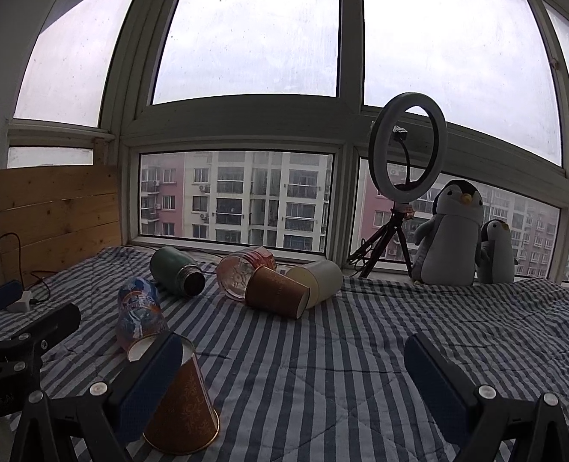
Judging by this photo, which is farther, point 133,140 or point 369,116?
point 133,140

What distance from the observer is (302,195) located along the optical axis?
0.739 m

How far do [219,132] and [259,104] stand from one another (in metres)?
0.135

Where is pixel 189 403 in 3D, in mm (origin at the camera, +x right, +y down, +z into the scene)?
(-69, 120, 149)

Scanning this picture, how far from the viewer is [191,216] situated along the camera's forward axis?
802 millimetres

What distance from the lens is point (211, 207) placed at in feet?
2.580

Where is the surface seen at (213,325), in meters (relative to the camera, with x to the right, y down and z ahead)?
(-0.105, 0.136, 0.357)

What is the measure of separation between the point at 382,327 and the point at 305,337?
0.127 meters

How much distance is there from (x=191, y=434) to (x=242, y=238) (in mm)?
657

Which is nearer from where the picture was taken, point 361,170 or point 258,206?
point 361,170

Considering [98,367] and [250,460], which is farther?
[98,367]

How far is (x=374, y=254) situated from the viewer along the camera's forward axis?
593 mm

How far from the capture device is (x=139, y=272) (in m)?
0.527

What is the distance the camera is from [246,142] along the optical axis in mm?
703

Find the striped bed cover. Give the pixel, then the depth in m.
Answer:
(334, 389), 0.241 m

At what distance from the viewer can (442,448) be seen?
0.144 m

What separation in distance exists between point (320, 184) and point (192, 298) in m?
0.463

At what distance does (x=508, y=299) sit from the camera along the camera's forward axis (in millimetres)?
454
